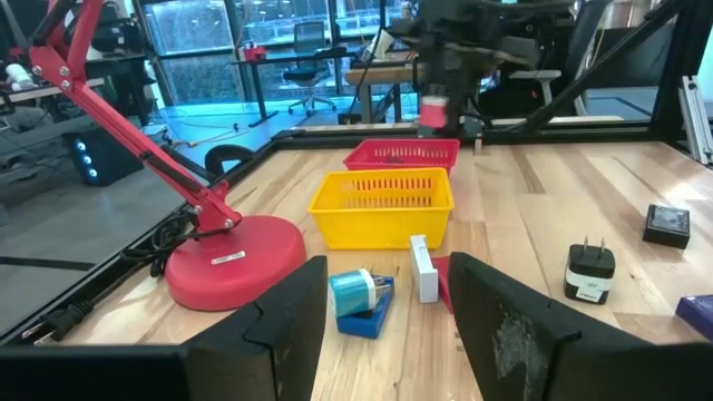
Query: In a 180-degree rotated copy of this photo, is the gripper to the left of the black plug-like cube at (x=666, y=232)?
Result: no
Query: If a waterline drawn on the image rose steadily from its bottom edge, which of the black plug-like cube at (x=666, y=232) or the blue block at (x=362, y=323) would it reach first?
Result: the blue block
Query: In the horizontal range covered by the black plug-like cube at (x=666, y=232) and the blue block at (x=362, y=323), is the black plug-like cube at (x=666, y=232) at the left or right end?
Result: right
